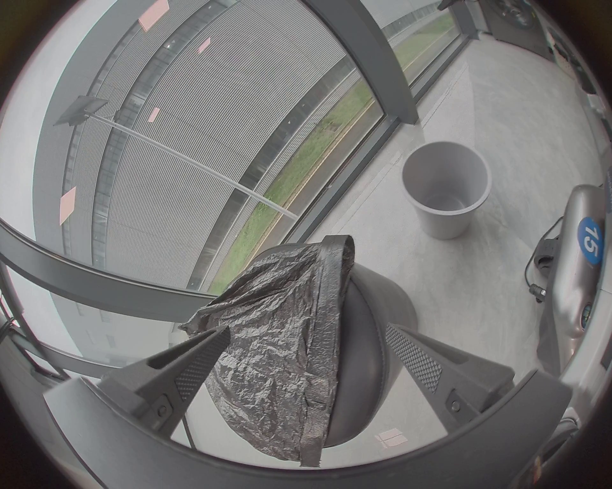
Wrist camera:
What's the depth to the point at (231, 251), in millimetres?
The camera is 780 millimetres from the point at (231, 251).
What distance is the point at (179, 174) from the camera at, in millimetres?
Approximately 473 millimetres.
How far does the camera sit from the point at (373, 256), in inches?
Roughly 24.0 inches.
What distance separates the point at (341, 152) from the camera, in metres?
The camera is 0.733 metres from the point at (341, 152).
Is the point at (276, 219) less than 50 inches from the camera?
yes
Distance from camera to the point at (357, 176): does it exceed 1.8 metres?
no
